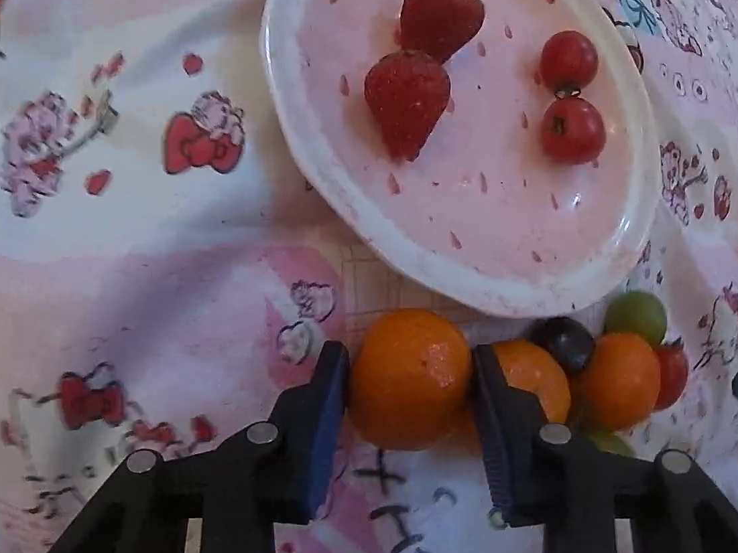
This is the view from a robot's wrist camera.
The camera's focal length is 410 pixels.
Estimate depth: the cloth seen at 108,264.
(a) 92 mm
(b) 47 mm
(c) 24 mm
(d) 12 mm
a
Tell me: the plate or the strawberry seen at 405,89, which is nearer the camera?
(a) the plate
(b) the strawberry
b
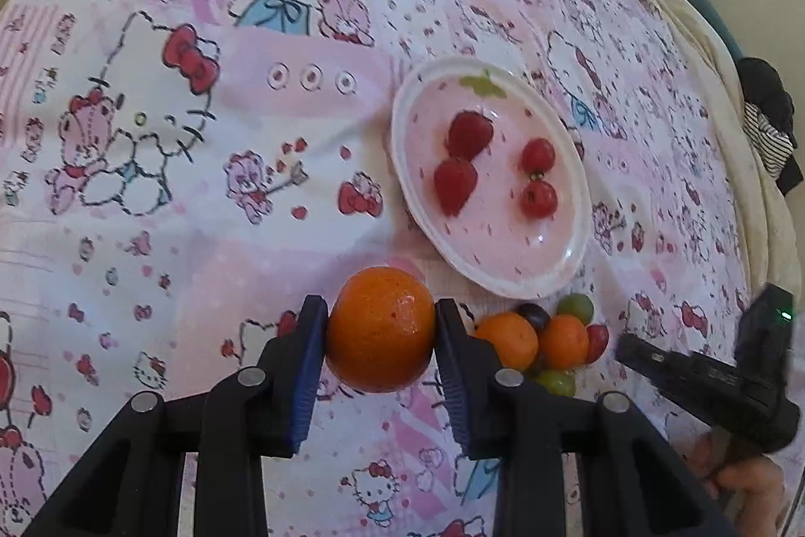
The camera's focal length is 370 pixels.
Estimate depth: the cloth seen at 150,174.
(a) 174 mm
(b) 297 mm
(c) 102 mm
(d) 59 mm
a
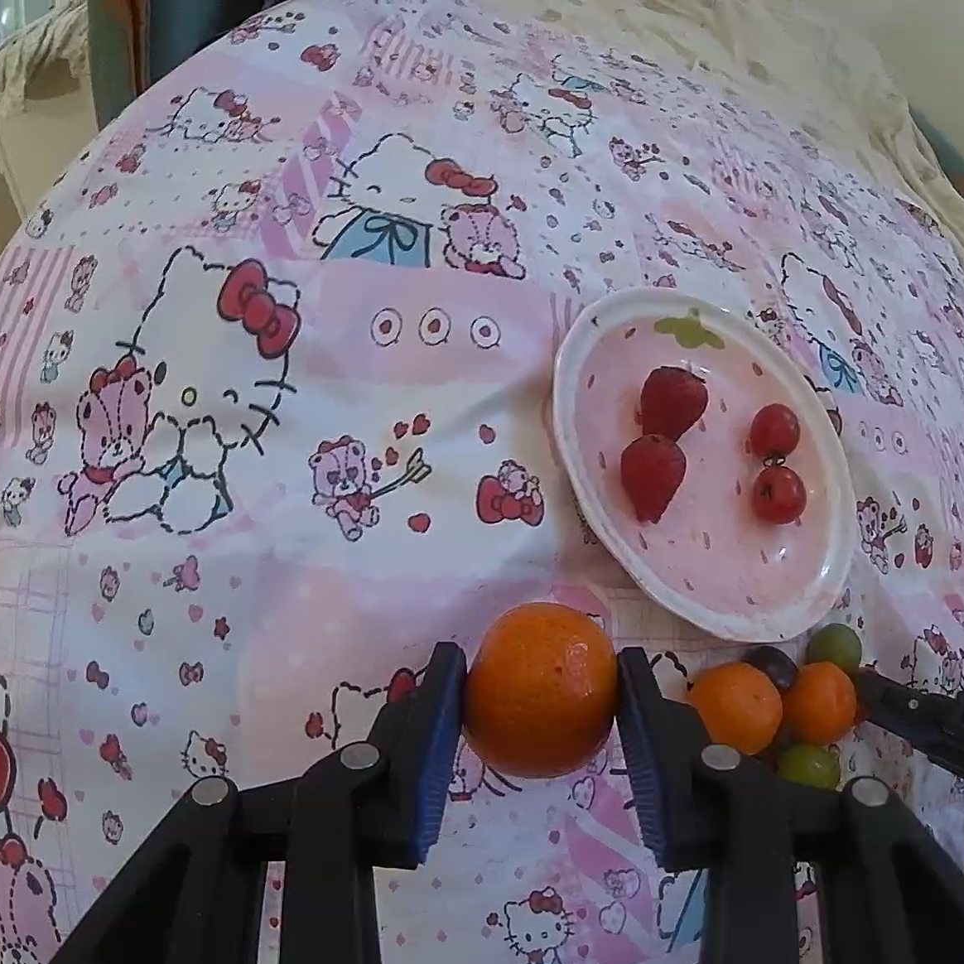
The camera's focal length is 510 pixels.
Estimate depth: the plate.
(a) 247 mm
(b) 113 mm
a
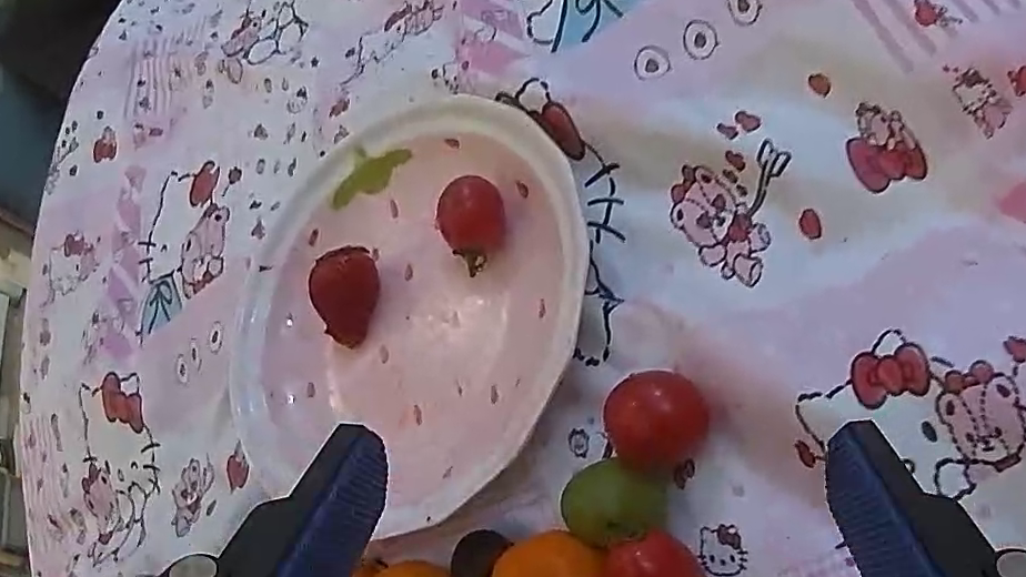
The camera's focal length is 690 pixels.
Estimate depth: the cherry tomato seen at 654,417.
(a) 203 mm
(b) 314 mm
a
